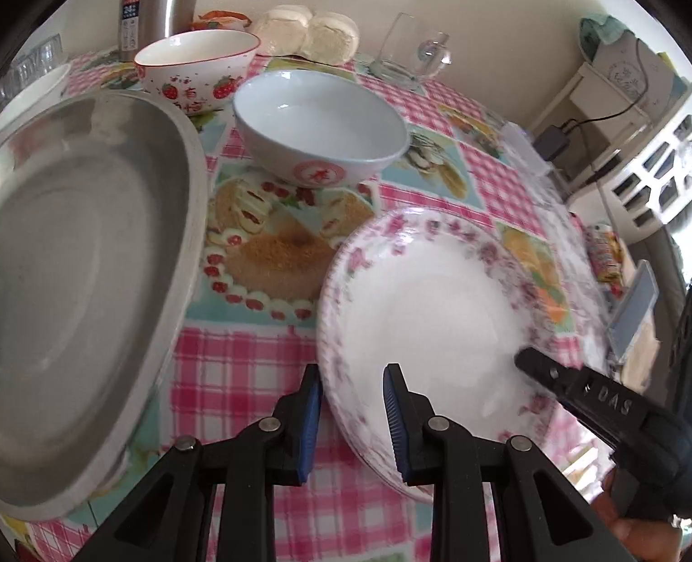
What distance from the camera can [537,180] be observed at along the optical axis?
1.206 feet

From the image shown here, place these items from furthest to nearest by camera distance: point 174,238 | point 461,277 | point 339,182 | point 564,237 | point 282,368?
1. point 564,237
2. point 461,277
3. point 339,182
4. point 282,368
5. point 174,238

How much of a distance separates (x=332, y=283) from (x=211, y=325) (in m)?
0.06

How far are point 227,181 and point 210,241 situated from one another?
1.93 inches

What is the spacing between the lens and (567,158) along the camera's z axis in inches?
20.84

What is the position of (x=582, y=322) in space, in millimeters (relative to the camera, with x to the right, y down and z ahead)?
(286, 44, 243)

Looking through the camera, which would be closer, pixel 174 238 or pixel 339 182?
pixel 174 238

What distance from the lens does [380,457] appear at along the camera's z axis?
4.19 inches

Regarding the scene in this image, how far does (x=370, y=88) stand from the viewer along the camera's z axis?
0.29m

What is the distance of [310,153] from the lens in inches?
4.72

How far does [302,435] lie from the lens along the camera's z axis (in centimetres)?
7.2

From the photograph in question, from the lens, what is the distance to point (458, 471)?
0.172ft

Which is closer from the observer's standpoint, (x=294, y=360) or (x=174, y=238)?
(x=174, y=238)

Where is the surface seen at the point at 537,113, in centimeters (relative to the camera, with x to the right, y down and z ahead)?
(45.9, -42.0, 46.6)

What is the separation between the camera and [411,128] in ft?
0.89

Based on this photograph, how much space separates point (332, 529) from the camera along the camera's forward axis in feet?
0.31

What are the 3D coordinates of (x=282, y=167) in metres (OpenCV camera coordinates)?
(-0.033, -0.060, 0.135)

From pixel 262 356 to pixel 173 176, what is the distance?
97mm

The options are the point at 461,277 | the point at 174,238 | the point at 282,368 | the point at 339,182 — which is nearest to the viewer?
the point at 174,238

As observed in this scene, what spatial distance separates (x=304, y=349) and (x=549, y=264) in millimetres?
289

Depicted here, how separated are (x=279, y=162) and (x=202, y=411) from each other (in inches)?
5.00

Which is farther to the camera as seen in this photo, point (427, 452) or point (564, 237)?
point (564, 237)

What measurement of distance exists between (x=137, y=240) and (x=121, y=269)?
16 mm
